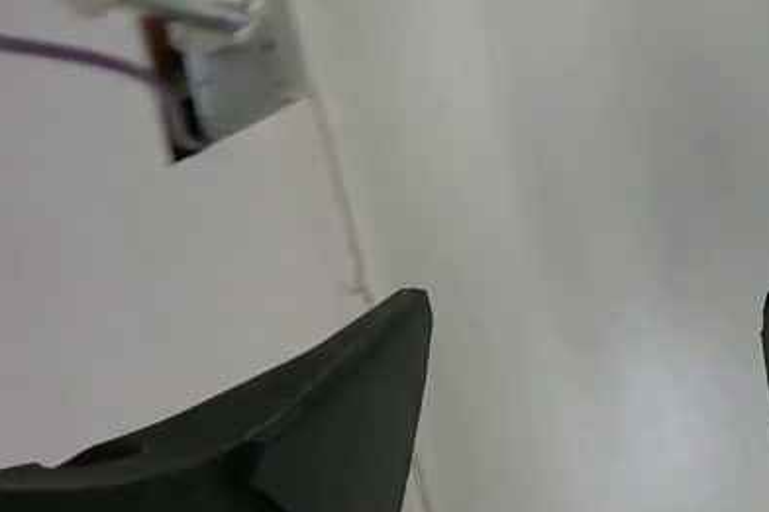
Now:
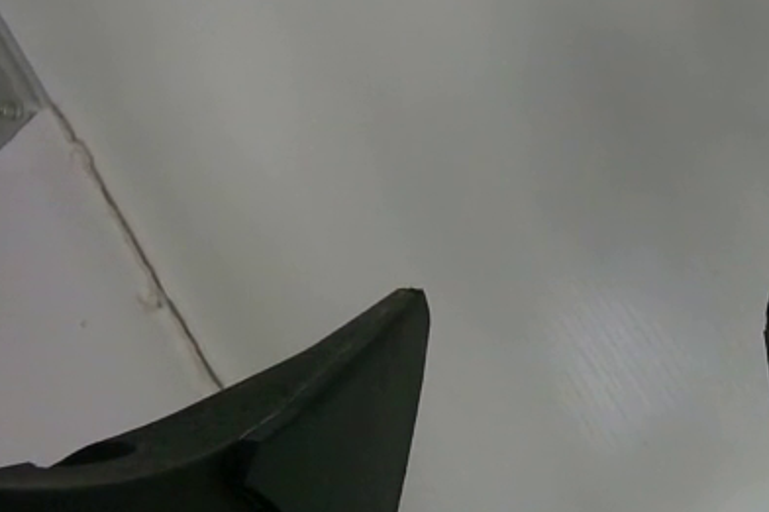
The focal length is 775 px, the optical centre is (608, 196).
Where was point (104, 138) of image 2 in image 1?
[350, 134]
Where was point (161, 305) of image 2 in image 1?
[360, 290]
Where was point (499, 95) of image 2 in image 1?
[722, 194]
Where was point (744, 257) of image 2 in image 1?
out of view
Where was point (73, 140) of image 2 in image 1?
[323, 128]
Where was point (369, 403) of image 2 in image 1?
on the gripper
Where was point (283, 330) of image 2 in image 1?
[463, 344]
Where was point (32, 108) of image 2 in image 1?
[298, 95]
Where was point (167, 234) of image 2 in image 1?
[382, 231]
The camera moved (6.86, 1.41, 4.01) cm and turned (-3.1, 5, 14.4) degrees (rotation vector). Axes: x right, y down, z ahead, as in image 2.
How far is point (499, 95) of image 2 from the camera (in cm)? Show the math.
Same point in image 1: (722, 194)
Lens distortion: small
Corrected for the turn = (722, 194) rotated by (3.1, -5, -14.4) degrees = (645, 133)
Parallax in x = 645 − 499 = 146 px
Pixels from centre = 645 − 608 = 37 px
Depth = (focal length × move right − pixels from centre × move ahead) ÷ parallax = (775 × 6.86 − 37 × 4.01) ÷ 146 = (5316.5 − 148.37) ÷ 146 = 5168.13 ÷ 146 = 35.4 cm
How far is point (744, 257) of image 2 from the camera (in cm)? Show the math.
Same point in image 1: out of view, so can't triangulate
Estimated depth ≈ 32.8 cm
